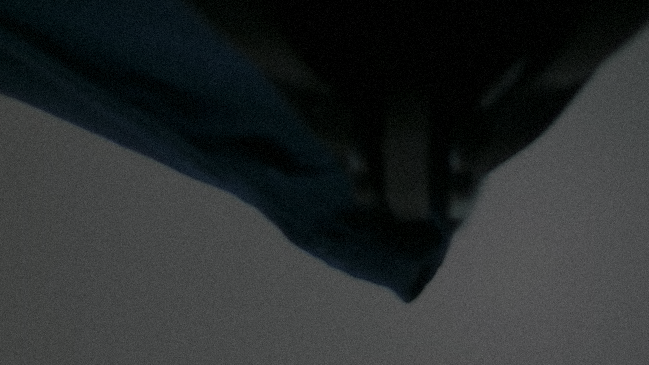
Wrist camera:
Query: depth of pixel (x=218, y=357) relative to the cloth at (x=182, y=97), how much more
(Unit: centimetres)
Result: 4
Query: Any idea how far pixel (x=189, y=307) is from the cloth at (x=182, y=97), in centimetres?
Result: 7
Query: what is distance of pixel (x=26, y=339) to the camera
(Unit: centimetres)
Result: 26
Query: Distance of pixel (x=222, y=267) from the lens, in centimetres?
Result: 18
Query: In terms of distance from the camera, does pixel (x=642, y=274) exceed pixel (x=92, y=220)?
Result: nope
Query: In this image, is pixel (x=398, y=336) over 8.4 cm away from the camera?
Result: yep
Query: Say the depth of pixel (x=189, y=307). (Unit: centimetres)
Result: 19
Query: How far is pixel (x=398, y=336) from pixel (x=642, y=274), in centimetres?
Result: 7
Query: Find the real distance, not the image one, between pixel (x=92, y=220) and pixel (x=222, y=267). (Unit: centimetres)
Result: 6
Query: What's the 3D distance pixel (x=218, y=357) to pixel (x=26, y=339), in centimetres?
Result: 11
